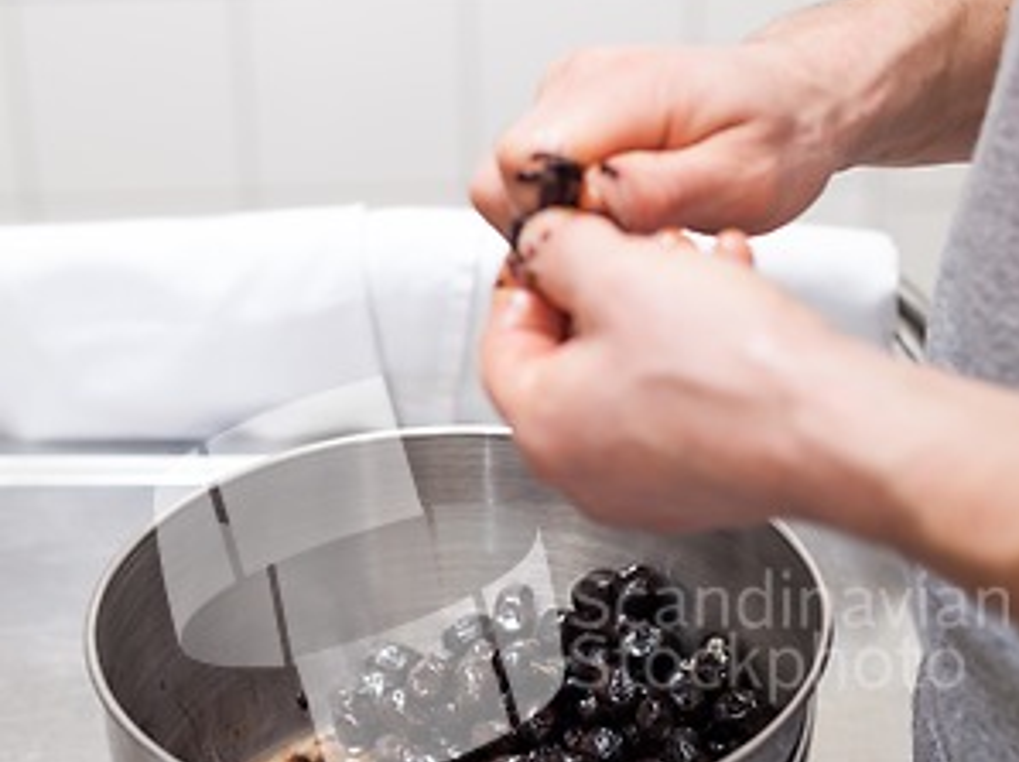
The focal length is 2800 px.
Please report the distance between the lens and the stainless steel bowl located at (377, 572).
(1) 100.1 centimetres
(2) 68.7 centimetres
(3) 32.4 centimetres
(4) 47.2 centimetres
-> (1)
